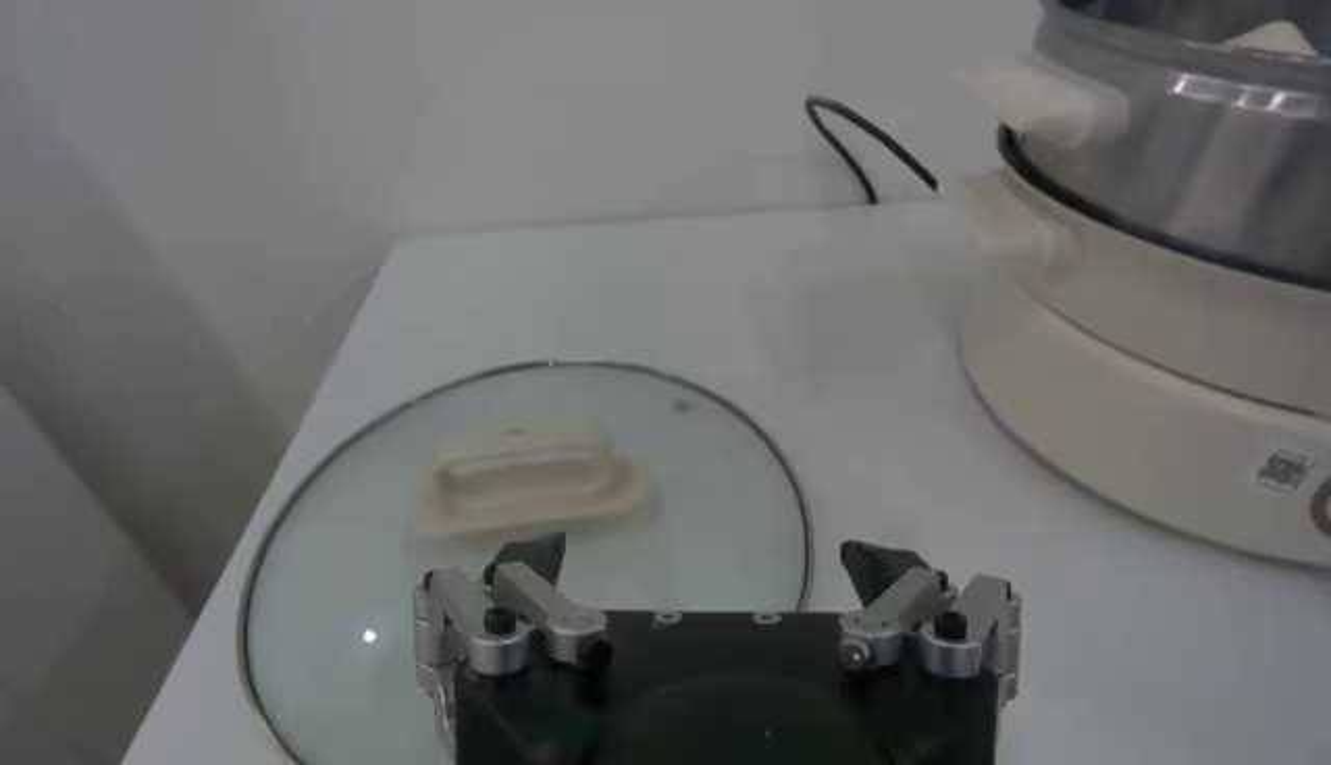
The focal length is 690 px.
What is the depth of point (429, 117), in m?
0.583
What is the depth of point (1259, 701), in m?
0.283
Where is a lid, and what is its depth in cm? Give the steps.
Location: (703, 551)
Opposite edges: (243, 656), (764, 436)
Size in pixels = √((764 - 243)² + (656 - 436)²) = 566 px
Physical size ≈ 28.5 cm
Depth = focal length × physical size / size in pixels = 690 × 28.5 / 566 = 34.7 cm
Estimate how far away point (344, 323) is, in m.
0.692
